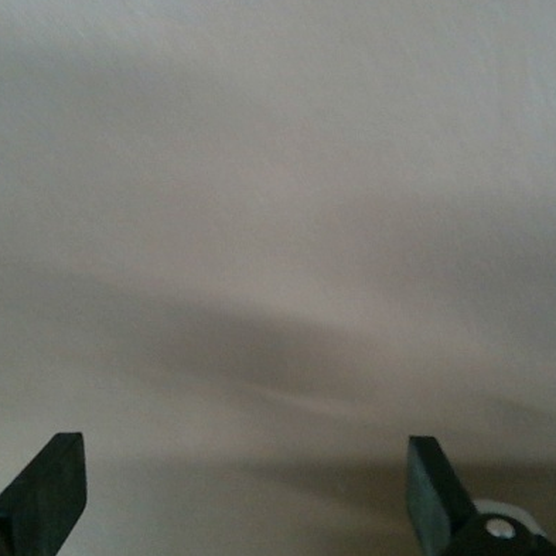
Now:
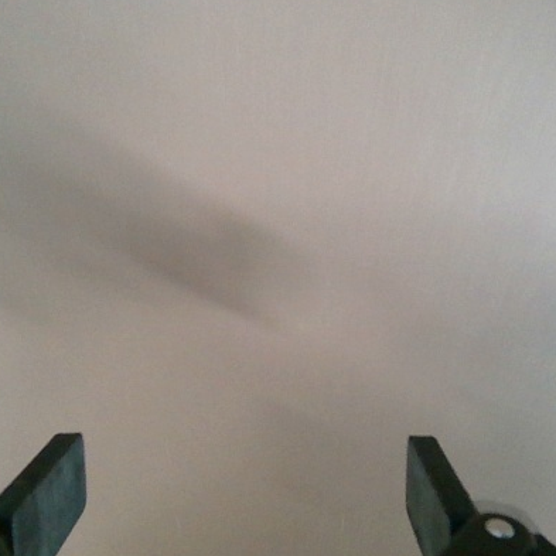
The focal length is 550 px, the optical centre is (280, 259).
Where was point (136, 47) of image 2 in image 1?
[219, 54]
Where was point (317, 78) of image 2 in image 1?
[429, 27]
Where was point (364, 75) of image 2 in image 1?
[485, 7]
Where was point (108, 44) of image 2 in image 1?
[188, 60]
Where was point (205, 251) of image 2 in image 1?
[344, 262]
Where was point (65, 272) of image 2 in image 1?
[195, 323]
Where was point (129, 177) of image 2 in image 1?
[241, 200]
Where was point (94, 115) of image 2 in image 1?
[190, 141]
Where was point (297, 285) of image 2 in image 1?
[460, 277]
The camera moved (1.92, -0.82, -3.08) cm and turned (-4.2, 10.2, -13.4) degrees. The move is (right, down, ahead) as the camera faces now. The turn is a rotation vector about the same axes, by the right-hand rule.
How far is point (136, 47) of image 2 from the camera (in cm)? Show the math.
Same point in image 1: (219, 54)
Lens distortion: small
With the camera's turn undone = (219, 54) rotated by (4.2, -10.2, 13.4) degrees = (172, -21)
Shift in y = -21 − 47 = -68 px
Pixels from centre = -21 − 259 = -280 px
Depth = (focal length × move down − pixels from centre × move ahead) ÷ shift = (550 × (-0.82) − (-280) × (-3.08)) ÷ (-68) = (-451 − 862.4) ÷ (-68) = -1313.4 ÷ (-68) = 19.3 cm
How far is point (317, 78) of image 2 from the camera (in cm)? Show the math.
Same point in image 1: (429, 27)
Lens distortion: small
With the camera's turn undone = (429, 27) rotated by (4.2, -10.2, 13.4) degrees = (385, 19)
Shift in x = 385 − 317 = 68 px
Pixels from centre = 385 − 280 = 105 px
Depth = (focal length × move right − pixels from centre × move ahead) ÷ shift = (550 × 1.92 − 105 × (-3.08)) ÷ 68 = (1056 − (-323.4)) ÷ 68 = 1379.4 ÷ 68 = 20.3 cm
